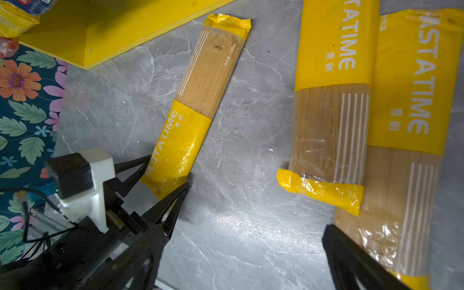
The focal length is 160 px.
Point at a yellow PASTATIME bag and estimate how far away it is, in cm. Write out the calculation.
Position in the image: (224, 31)
Endpoints: (157, 196), (231, 16)
Size in the image = sqrt((231 - 157)^2 + (196 - 16)^2) = 195 px
True size: about 31.4 cm
Depth = focal length * true size / size in the image = 160 * 31.4 / 195 = 25.8 cm
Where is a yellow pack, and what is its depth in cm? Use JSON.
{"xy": [413, 93], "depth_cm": 15.8}
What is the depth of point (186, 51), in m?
0.320
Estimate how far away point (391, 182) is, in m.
0.159
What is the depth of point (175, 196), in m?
0.243
